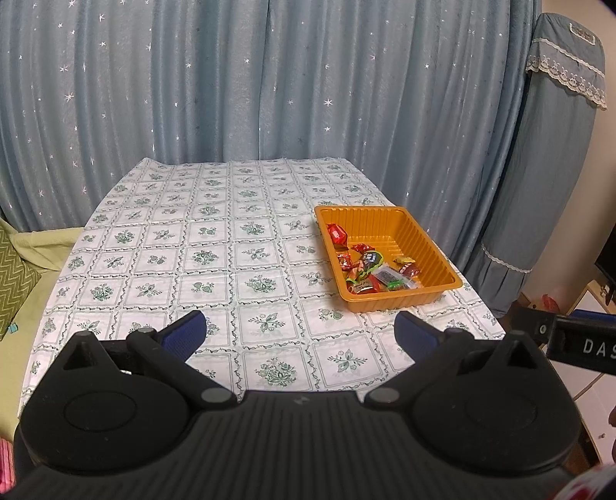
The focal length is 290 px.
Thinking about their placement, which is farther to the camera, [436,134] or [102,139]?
[436,134]

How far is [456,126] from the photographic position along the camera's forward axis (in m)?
1.167

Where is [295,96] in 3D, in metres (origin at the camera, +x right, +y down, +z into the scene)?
(-0.016, -0.535, 0.952)

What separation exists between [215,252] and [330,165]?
0.584m

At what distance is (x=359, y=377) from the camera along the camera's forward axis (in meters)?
0.353

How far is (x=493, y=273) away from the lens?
1.275 m

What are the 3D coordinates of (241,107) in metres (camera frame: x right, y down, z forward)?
(-0.197, -0.456, 0.877)

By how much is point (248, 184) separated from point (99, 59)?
723 mm

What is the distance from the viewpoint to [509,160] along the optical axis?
3.732 ft

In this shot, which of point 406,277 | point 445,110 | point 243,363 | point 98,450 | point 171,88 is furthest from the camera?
point 445,110

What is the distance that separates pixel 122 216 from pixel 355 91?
88.0 cm

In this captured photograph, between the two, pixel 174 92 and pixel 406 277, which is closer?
pixel 406 277

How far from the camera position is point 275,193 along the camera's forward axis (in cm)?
77.5

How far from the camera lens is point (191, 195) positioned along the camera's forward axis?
0.738 metres

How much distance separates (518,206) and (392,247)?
96.3 centimetres

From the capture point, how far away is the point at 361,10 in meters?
0.745

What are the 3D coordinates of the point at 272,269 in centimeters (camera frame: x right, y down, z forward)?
(-5.2, 4.7, 52.7)

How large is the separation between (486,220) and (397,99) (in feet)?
2.797

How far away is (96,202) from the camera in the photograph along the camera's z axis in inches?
36.97

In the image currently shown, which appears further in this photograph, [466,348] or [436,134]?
[436,134]

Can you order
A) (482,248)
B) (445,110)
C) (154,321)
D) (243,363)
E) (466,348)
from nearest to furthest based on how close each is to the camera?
(466,348)
(243,363)
(154,321)
(445,110)
(482,248)

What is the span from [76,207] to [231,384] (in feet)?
3.570

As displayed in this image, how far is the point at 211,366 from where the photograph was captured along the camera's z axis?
0.352 meters
